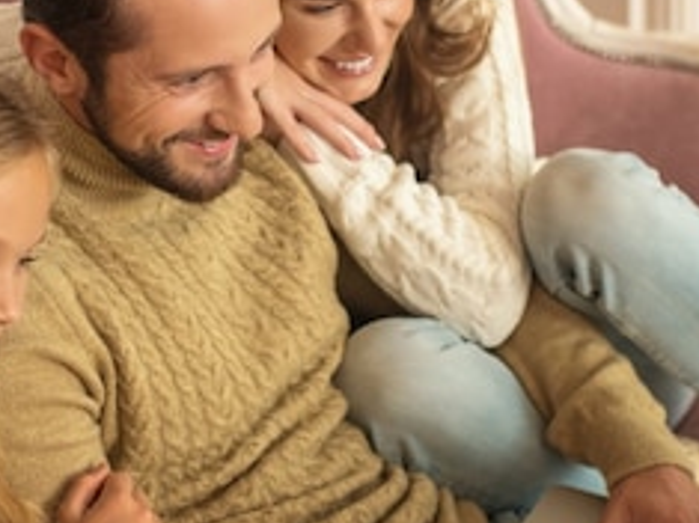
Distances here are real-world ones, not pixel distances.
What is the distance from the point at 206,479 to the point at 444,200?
384 mm

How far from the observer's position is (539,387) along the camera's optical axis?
164cm

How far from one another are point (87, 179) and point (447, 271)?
0.37 meters

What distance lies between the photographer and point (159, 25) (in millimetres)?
1315

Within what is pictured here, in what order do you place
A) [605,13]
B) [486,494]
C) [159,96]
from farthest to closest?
[605,13]
[486,494]
[159,96]

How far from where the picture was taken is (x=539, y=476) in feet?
5.25

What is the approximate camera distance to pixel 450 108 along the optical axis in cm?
174

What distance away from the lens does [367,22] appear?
160 cm

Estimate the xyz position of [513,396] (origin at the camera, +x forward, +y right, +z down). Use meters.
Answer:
(1.60, 0.15, 0.12)

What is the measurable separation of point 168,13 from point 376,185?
1.13ft

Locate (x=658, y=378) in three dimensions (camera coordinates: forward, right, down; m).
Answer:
(1.73, 0.31, 0.12)

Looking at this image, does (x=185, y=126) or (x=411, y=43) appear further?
(x=411, y=43)

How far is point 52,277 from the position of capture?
135 centimetres

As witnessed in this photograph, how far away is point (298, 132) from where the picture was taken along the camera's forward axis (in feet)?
5.15

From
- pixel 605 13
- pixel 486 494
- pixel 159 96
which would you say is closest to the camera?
pixel 159 96

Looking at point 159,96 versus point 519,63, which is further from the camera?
point 519,63

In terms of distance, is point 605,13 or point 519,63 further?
point 605,13

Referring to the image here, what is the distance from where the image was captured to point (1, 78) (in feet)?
4.82

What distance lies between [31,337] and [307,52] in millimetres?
444

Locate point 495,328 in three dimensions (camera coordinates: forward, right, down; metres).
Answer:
(1.64, 0.14, 0.06)

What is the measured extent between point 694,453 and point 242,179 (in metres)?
0.51

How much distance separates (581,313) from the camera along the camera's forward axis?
1.67 meters

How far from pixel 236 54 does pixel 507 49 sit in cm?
51
